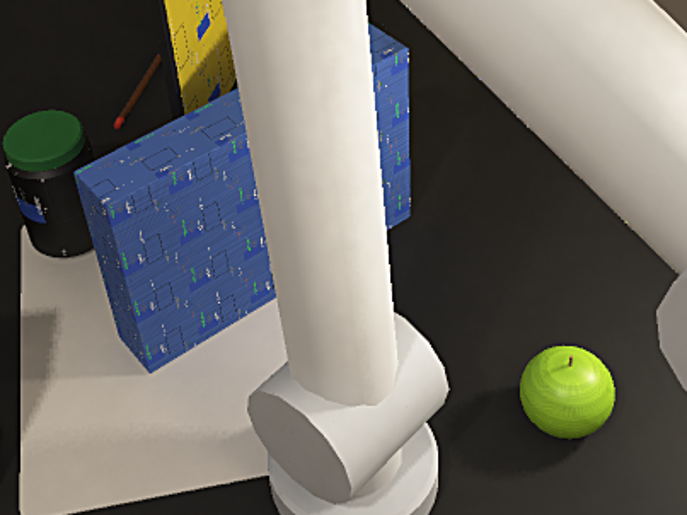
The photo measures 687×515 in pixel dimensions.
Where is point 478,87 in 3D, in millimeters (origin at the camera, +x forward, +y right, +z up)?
(1239, 148, 187)

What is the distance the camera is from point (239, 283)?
989 millimetres

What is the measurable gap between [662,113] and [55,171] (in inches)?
26.02

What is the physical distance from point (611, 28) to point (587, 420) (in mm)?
469

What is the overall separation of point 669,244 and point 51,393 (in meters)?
0.626

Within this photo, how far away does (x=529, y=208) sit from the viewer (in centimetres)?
110.3

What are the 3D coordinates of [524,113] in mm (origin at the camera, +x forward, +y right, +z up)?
(502, 80, 64)

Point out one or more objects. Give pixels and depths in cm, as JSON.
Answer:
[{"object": "jar", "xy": [50, 179], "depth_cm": 100.4}]

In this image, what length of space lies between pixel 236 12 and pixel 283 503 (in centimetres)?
41.9

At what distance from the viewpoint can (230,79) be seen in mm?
1058

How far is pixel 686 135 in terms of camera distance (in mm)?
474

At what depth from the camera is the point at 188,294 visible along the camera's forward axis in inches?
37.48

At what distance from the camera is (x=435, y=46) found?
1297 mm

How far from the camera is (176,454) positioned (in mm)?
922

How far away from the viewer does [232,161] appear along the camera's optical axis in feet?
2.936
